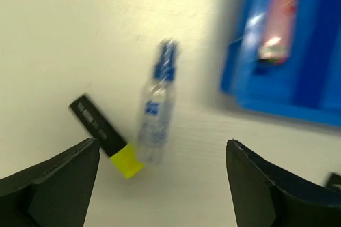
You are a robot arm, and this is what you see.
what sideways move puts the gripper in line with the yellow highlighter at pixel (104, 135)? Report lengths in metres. Left 0.067 metres.
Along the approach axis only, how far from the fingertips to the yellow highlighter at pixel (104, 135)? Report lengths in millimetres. Roughly 86 millimetres.
